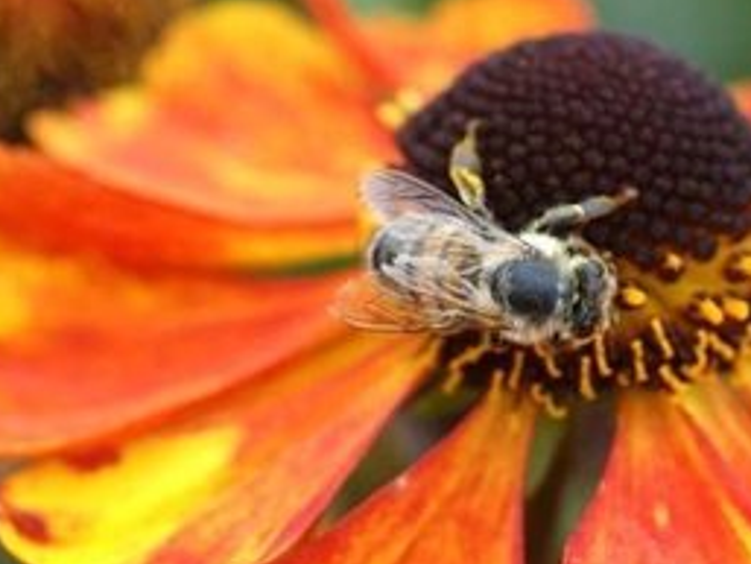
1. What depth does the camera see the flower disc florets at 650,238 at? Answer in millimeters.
Looks like 215 millimetres.
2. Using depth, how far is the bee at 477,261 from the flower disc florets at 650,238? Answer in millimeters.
I get 11 millimetres.
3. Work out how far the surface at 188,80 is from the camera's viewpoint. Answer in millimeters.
Approximately 237 millimetres.
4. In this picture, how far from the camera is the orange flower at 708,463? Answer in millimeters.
Roughly 214 millimetres from the viewpoint.
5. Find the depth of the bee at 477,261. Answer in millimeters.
That's 209 millimetres.
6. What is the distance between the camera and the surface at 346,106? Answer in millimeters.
238 millimetres from the camera.
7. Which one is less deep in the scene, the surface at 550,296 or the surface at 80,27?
the surface at 550,296
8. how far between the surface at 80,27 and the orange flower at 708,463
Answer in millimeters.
63 millimetres or so.
